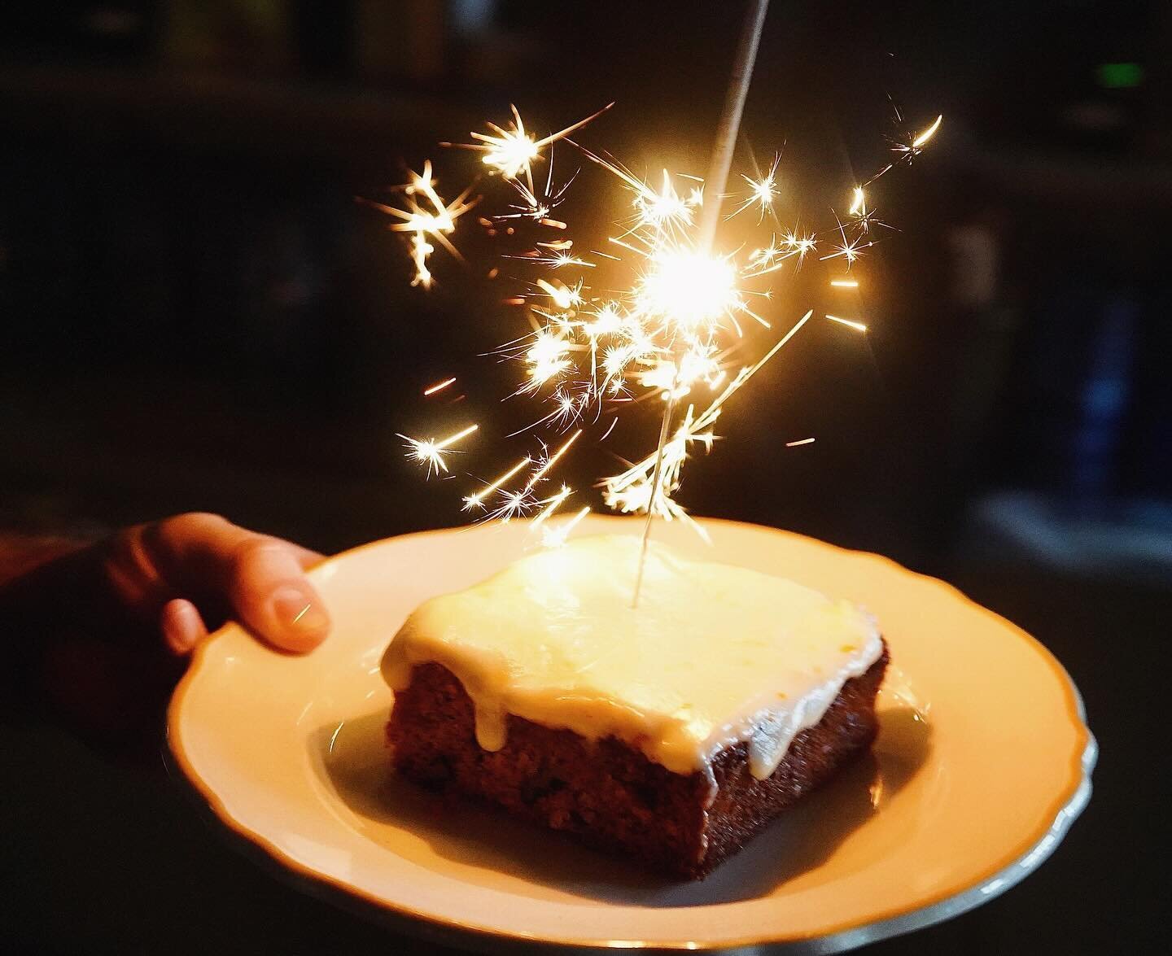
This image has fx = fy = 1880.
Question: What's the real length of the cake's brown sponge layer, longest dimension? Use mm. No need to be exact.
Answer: 106 mm

